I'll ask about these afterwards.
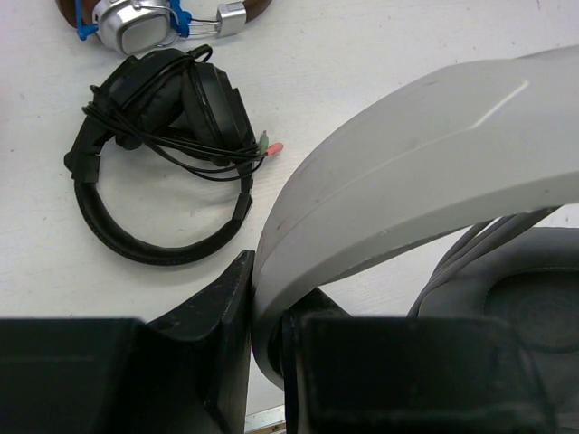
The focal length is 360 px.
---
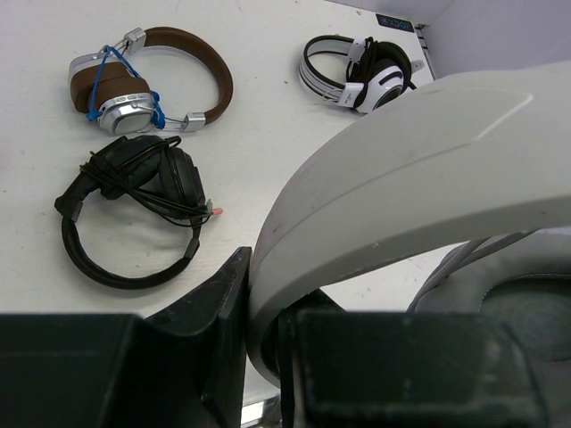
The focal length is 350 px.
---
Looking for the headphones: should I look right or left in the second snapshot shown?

left

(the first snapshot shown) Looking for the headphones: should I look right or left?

left

